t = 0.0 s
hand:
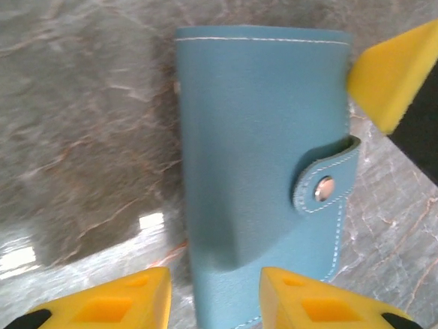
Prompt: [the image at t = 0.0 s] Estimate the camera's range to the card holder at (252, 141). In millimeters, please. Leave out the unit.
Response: 88

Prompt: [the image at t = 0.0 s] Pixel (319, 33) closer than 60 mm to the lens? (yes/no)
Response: No.

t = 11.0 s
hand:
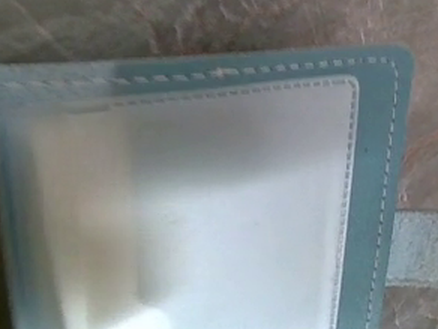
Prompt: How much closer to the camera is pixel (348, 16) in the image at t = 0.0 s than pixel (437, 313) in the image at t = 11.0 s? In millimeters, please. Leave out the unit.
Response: 87

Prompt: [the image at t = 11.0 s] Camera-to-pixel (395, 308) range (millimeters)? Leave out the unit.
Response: 189

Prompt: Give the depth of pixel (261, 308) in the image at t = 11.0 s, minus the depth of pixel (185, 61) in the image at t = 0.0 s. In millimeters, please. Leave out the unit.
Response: 39

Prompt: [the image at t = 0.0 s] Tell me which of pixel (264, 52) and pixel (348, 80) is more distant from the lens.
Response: pixel (348, 80)

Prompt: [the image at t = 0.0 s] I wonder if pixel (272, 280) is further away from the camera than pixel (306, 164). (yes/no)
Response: No.

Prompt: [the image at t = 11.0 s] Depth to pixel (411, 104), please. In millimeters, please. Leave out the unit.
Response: 155

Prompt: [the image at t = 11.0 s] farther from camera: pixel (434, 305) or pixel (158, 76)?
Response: pixel (434, 305)

